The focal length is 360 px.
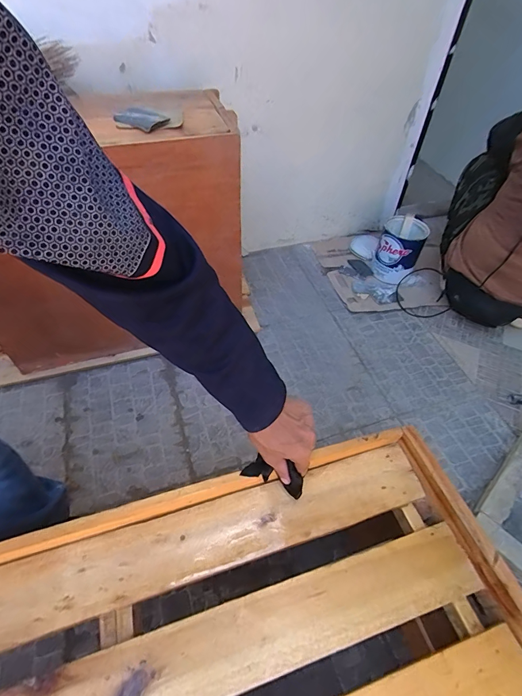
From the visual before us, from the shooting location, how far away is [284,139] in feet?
4.633

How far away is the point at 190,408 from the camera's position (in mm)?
1033

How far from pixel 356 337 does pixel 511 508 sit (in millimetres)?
613

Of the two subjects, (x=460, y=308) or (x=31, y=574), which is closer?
(x=31, y=574)

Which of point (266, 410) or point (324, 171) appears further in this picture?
point (324, 171)

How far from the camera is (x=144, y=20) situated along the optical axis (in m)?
0.904

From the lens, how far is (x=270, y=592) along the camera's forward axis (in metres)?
0.449

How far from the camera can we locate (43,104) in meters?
0.190

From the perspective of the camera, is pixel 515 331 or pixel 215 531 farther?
pixel 515 331

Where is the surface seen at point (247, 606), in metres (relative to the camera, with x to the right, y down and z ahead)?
(-0.016, 0.314, 0.437)

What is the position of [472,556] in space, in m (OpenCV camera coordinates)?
(0.279, 0.275, 0.476)

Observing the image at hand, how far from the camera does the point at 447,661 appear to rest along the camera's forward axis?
1.345 feet

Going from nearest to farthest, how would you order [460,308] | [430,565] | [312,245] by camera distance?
[430,565], [460,308], [312,245]

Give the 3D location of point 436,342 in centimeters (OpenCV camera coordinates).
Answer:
(58.2, -1.8, 119.8)

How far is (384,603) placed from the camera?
0.444 m

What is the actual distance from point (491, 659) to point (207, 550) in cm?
35.3

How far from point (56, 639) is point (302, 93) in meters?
1.683

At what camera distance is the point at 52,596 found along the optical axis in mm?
439

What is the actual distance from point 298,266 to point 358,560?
1144 mm

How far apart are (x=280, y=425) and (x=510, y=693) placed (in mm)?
381

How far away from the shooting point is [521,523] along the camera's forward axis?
82.7 cm

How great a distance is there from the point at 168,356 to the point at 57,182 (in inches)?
7.84

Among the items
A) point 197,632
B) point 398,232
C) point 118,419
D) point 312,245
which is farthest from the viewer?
point 312,245
